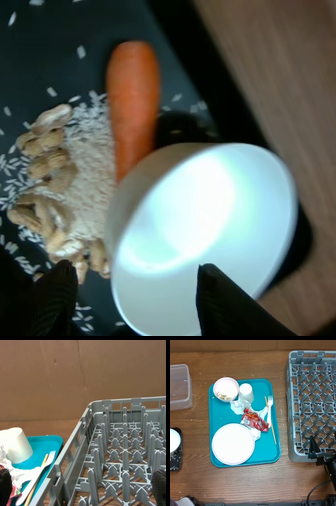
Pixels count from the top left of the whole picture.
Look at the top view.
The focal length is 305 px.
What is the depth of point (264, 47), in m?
0.20
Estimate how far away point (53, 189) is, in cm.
19.1
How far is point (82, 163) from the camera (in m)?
0.19
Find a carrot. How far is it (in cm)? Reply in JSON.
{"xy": [133, 106], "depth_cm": 18.0}
